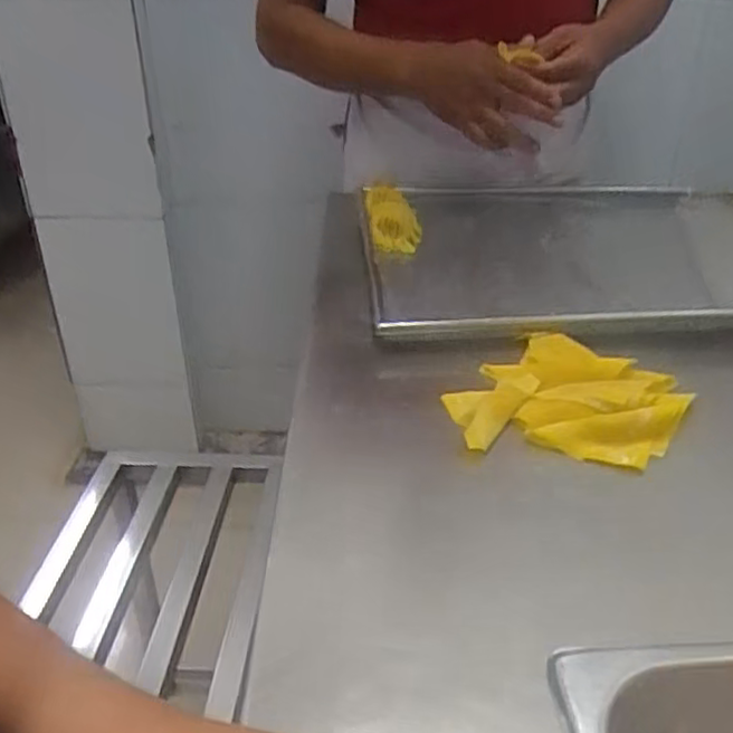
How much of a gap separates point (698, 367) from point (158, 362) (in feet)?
3.703

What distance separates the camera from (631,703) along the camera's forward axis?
1.139 feet

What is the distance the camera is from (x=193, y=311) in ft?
5.630

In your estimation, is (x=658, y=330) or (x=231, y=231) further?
(x=231, y=231)

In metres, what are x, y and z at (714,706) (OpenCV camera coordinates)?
(0.163, 0.160, 0.353)

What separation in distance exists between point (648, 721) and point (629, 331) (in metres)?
0.441

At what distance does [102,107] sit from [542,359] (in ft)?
3.438

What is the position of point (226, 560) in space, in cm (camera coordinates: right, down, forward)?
(-19.5, 27.0, 104.8)

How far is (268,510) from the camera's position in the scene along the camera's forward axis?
102.1 cm

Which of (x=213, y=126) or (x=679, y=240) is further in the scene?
(x=213, y=126)

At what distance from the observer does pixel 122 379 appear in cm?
160.7

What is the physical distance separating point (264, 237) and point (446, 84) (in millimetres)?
697

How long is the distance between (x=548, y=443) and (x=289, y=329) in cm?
108.9

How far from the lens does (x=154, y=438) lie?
1.651 metres

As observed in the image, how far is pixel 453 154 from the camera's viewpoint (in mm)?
1043

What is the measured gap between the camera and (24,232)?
2426 mm

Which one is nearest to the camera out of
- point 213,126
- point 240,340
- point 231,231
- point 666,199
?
point 666,199

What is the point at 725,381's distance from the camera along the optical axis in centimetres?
73.5

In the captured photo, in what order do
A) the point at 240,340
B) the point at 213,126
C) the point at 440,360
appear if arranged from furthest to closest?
1. the point at 240,340
2. the point at 213,126
3. the point at 440,360

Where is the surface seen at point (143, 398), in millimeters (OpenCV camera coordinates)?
(-482, 69, 1626)

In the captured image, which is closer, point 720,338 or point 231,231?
point 720,338

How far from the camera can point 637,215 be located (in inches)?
41.23

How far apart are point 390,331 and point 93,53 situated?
92.7cm
